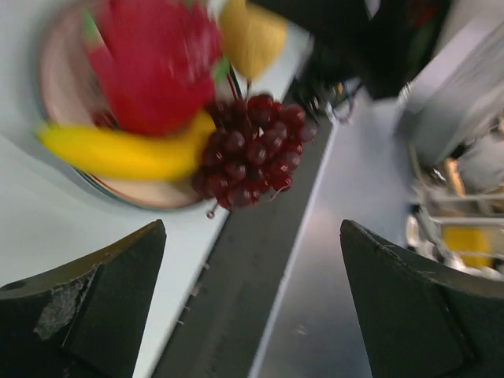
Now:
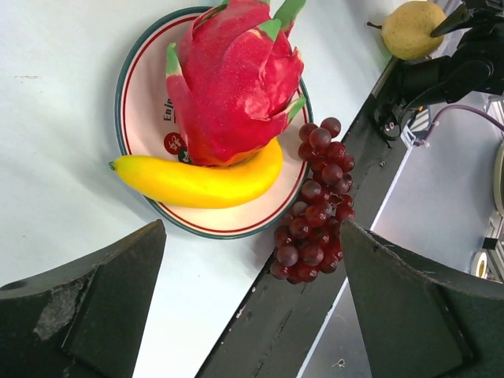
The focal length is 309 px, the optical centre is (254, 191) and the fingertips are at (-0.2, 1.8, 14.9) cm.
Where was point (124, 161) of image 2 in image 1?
[51, 132]
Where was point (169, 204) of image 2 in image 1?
[104, 177]
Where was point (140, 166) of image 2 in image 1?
[69, 136]
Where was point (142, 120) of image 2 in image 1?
[65, 94]
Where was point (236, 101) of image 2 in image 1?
[162, 65]
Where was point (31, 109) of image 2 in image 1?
out of view
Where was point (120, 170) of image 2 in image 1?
[48, 142]
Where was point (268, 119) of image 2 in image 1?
[196, 84]
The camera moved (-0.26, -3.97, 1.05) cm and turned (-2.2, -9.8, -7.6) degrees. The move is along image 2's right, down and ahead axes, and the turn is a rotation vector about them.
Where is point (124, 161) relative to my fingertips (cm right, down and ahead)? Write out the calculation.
In image 1: (51, 132)
Lens distortion: small
Without the rotation = (51, 132) rotated by (2.2, 9.8, 7.6) degrees = (127, 104)
Shift in y = 104 - 161 = -57 px
Pixels from centre = 104 - 191 = -87 px
Depth = (focal length * move down - pixels from centre * move ahead) / shift = (309 * (-3.97) - (-87) * 1.05) / (-57) = (-1226.73 - (-91.35)) / (-57) = -1135.38 / (-57) = 19.9 cm
Right of the camera = (x - centre x) * depth / focal length = (124 - 254) * 19.9 / 309 = -8.4 cm
Down from the camera = (y - centre y) * depth / focal length = (161 - 191) * 19.9 / 309 = -1.9 cm
From the fingertips = (right, down, depth) - fingertips = (-8.4, -1.9, 19.9) - (-0.2, 1.8, 14.9) = (-8.2, -3.7, 5.0) cm
Is that point where the fingertips would close? no
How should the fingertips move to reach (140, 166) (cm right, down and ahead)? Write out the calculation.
In image 1: (69, 136)
Lens distortion: small
Without the rotation = (69, 136) rotated by (2.2, 9.8, 7.6) degrees = (142, 109)
Shift in y = 109 - 166 = -57 px
Pixels from centre = 109 - 191 = -82 px
Depth = (focal length * move down - pixels from centre * move ahead) / shift = (309 * (-3.97) - (-82) * 1.05) / (-57) = (-1226.73 - (-86.1)) / (-57) = -1140.63 / (-57) = 20.0 cm
Right of the camera = (x - centre x) * depth / focal length = (140 - 254) * 20.0 / 309 = -7.4 cm
Down from the camera = (y - centre y) * depth / focal length = (166 - 191) * 20.0 / 309 = -1.6 cm
From the fingertips = (right, down, depth) - fingertips = (-7.4, -1.6, 20.0) - (-0.2, 1.8, 14.9) = (-7.2, -3.4, 5.1) cm
Is that point where the fingertips would close? no
